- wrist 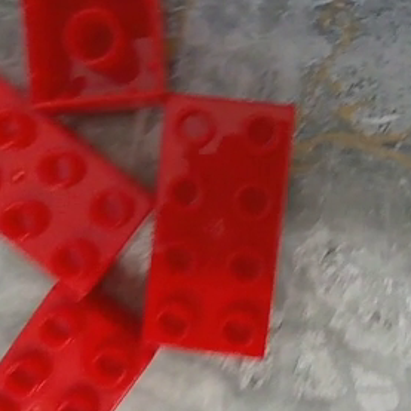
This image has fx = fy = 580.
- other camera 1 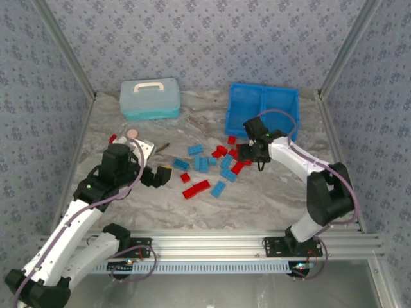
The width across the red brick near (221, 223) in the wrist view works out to 0.030m.
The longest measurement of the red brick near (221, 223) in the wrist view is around 0.062m.
